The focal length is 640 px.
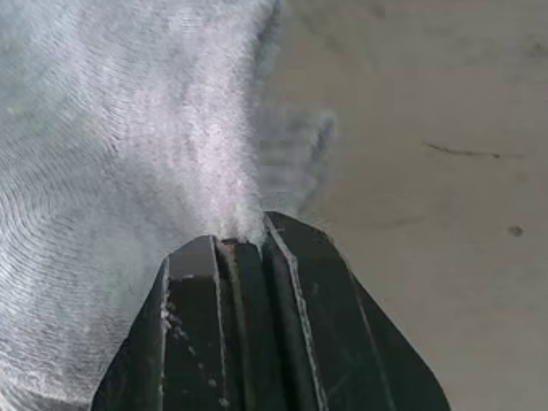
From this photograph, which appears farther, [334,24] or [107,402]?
[334,24]

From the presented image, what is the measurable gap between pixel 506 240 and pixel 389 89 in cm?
4.6

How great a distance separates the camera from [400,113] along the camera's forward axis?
0.491 ft

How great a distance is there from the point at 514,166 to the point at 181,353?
0.098 metres

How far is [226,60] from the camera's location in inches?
4.77

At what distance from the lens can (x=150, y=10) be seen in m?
0.137

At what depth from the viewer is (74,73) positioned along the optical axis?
136 millimetres

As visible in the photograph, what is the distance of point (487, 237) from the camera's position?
130 mm

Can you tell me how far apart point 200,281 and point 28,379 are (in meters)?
0.047

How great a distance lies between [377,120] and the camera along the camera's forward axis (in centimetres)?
14.8

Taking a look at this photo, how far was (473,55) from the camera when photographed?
0.523ft

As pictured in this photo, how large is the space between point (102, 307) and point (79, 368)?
0.010 meters

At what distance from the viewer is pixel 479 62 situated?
158 mm

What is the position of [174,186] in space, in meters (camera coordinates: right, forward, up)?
(-0.018, 0.112, 0.004)

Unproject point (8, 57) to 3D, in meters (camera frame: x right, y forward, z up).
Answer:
(-0.062, 0.144, 0.035)

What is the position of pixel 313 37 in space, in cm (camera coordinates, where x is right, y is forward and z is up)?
(1.0, 16.9, 4.4)

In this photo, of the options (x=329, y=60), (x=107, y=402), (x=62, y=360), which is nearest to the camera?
(x=107, y=402)

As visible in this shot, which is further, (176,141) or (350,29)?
(350,29)

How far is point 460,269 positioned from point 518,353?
0.018 m

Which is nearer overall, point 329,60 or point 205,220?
point 205,220

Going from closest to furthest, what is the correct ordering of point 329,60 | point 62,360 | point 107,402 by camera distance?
point 107,402
point 62,360
point 329,60

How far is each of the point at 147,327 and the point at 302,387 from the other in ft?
0.059

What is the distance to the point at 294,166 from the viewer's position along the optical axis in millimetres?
121
